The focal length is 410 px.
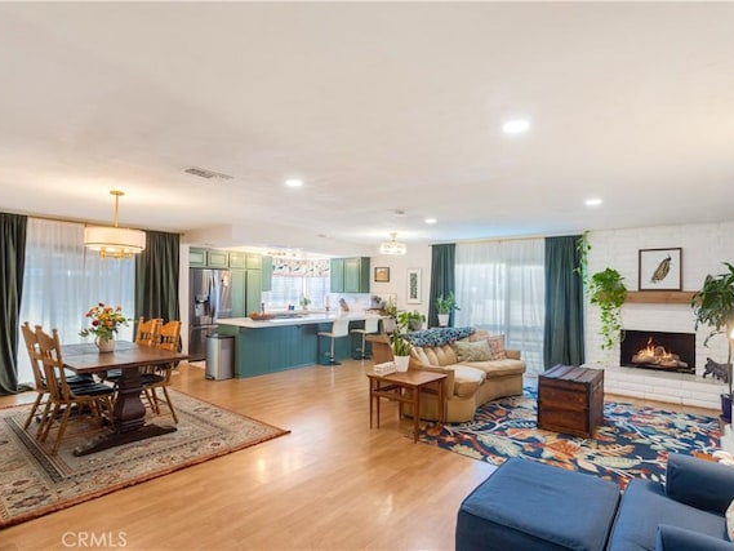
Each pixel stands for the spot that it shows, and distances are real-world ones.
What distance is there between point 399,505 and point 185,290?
5.90 metres

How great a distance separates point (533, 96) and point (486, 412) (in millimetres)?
3842

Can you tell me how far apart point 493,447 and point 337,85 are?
3376mm

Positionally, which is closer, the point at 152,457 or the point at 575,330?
the point at 152,457

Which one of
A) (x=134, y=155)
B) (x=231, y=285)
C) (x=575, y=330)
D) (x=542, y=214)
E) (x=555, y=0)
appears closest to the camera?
(x=555, y=0)

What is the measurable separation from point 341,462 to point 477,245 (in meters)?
5.25

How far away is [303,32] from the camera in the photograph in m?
1.49

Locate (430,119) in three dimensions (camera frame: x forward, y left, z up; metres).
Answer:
(2.24, -0.35, 0.86)

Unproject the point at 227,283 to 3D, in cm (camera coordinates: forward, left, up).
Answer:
(788, 267, -15)

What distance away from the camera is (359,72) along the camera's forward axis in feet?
5.77

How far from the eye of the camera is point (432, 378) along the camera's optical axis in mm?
4121

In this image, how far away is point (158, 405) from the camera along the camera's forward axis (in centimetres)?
476

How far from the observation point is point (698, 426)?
4.38 meters

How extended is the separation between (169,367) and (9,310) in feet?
9.72

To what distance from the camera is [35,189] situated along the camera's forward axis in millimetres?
4080

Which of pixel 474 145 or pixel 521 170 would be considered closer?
pixel 474 145

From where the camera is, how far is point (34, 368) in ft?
12.9

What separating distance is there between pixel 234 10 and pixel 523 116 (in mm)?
1515

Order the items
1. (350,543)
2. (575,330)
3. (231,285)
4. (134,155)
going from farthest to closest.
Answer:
(231,285) > (575,330) > (134,155) > (350,543)

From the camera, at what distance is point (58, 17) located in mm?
1429

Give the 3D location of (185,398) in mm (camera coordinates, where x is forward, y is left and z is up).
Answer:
(5258, 2322, -1567)

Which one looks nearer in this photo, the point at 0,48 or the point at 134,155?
the point at 0,48

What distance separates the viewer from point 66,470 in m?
3.22
